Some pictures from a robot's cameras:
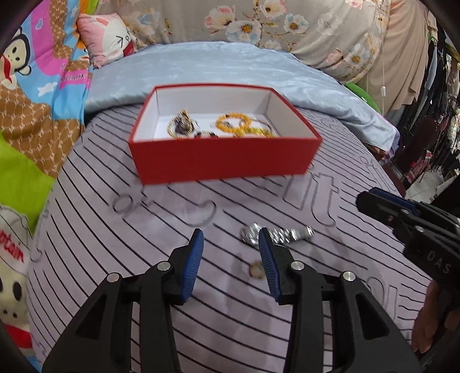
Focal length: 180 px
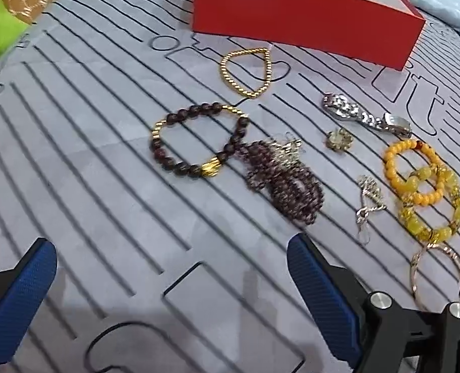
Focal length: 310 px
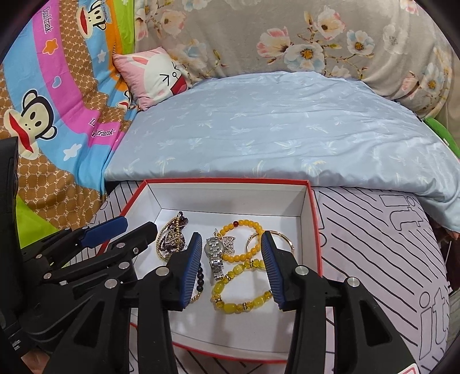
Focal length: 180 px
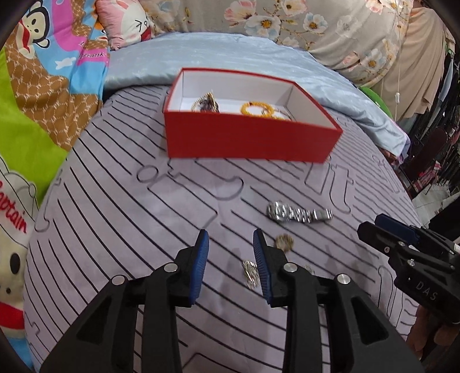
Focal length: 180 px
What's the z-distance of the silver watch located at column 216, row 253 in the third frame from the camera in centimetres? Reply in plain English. Depth: 19.9 cm.
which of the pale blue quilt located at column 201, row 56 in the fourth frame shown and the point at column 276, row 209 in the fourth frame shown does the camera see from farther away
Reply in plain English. The pale blue quilt located at column 201, row 56 in the fourth frame shown is deeper.
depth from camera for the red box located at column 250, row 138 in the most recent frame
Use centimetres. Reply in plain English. Around 20.0 cm.
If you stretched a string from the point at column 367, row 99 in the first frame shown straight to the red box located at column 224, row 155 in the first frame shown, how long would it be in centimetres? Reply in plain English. It comes to 115.4 cm.
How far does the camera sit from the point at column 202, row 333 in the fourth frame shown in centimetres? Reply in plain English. The point at column 202, row 333 in the fourth frame shown sits about 10.7 cm away.
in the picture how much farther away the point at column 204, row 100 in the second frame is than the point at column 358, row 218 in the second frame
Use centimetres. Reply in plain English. It's 2.8 cm deeper.
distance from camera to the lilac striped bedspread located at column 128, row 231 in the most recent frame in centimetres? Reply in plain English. 14.7 cm or so.
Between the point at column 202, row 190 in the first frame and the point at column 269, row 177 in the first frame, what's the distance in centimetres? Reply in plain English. Roughly 9.0 cm in a straight line.
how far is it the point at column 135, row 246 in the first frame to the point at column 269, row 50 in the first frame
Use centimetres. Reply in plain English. 122.8 cm or so.
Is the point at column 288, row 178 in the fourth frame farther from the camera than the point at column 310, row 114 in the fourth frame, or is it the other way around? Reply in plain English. the point at column 310, row 114 in the fourth frame
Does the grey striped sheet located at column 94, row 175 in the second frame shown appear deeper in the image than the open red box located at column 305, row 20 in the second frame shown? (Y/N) N
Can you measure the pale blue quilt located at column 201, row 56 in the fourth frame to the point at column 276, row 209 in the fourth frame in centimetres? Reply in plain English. Roughly 50.4 cm in a straight line.
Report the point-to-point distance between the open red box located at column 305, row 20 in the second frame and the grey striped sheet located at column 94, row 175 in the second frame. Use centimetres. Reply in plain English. It's about 22.1 cm.
